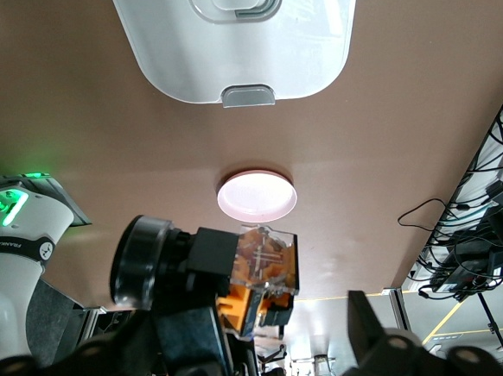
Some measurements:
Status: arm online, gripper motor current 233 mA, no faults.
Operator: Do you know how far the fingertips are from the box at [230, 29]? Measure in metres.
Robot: 0.279 metres
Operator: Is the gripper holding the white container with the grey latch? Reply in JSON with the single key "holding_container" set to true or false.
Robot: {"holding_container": false}
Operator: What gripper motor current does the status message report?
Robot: The reported gripper motor current is 233 mA.
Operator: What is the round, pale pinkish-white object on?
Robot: On the brown surface
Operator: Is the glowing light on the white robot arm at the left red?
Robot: No, the glowing light is green.
